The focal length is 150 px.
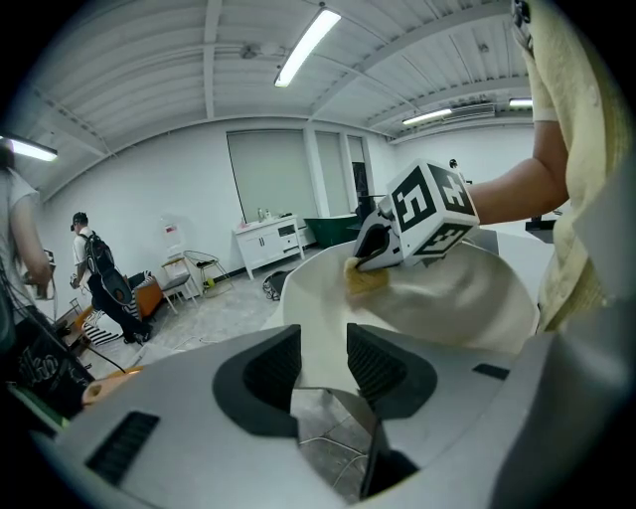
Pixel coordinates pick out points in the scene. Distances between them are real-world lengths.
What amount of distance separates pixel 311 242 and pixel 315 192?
3.596 ft

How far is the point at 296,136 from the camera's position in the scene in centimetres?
269.3

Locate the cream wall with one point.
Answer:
[320, 344]

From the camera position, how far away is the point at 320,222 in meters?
2.63

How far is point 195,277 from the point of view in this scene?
1.94 meters

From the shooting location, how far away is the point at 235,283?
2189 mm

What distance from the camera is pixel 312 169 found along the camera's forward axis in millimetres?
2950

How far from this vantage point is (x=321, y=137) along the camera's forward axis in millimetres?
2973

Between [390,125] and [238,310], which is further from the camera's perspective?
[390,125]

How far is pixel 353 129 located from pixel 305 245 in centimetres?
323.4

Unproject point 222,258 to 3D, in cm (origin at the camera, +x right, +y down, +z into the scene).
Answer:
(-172.8, 10.5, 236.0)

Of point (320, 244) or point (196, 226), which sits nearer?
point (196, 226)

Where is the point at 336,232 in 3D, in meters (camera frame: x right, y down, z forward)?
(0.285, -0.380, 2.698)

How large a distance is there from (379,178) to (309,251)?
9.821ft

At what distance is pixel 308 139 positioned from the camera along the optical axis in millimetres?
2715

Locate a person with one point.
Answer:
(97, 278)

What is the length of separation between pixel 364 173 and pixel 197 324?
15.868ft

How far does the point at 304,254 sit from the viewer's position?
2.88 meters
